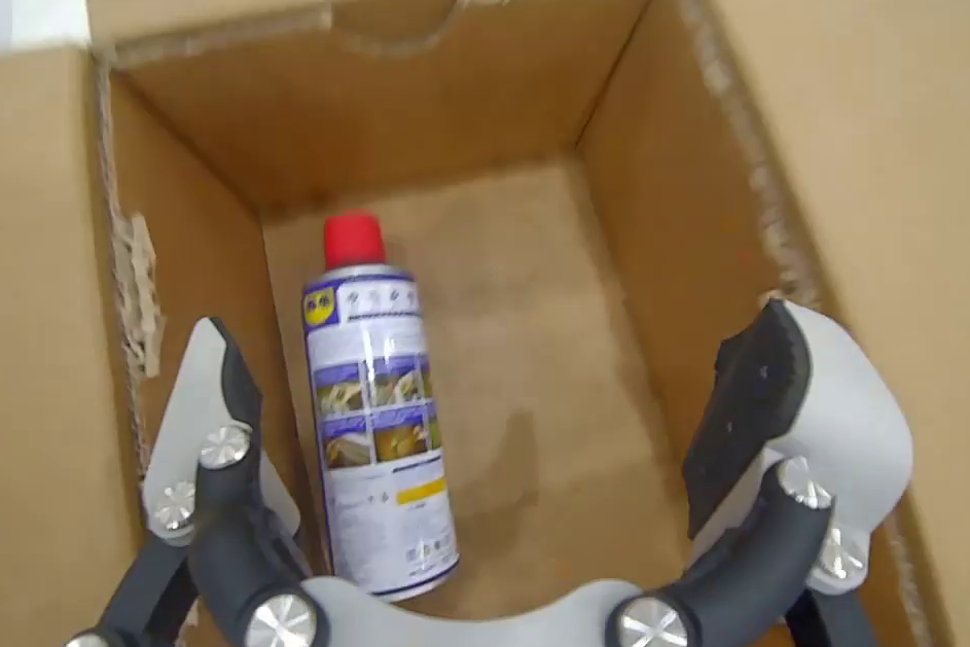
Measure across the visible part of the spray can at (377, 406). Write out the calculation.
True size ≈ 5.8 cm
Endpoints: (314, 416), (433, 398)
Apparent size = √((433 − 314)² + (416 − 398)²) = 120 px
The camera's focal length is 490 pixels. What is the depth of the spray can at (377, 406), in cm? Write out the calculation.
Distance = focal length × true size ÷ apparent size = 490 × 5.8 ÷ 120 = 23.7 cm
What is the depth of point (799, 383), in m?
0.076
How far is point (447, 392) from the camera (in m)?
0.302
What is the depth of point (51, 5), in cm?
34.2
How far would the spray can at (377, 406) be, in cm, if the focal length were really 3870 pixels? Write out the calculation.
Distance = focal length × true size ÷ apparent size = 3870 × 5.8 ÷ 120 = 187.1 cm
